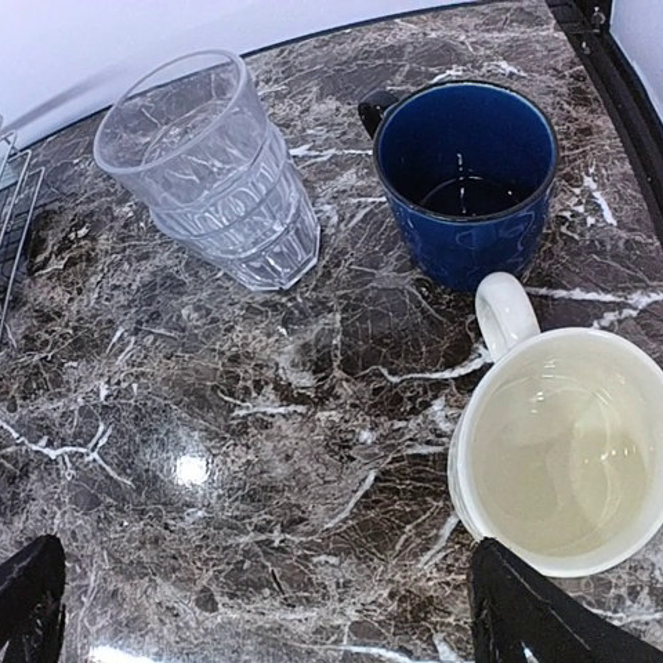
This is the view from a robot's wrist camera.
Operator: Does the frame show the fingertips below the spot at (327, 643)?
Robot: no
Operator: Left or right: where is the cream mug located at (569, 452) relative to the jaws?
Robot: right
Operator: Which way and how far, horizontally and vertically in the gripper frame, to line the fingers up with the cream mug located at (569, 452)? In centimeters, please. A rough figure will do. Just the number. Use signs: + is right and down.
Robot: 15, 5
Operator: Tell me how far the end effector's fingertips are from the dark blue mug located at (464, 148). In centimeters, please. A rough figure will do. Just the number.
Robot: 24
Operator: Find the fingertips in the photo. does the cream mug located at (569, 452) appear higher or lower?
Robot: higher
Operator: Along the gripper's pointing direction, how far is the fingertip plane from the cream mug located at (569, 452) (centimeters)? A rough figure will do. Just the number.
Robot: 9
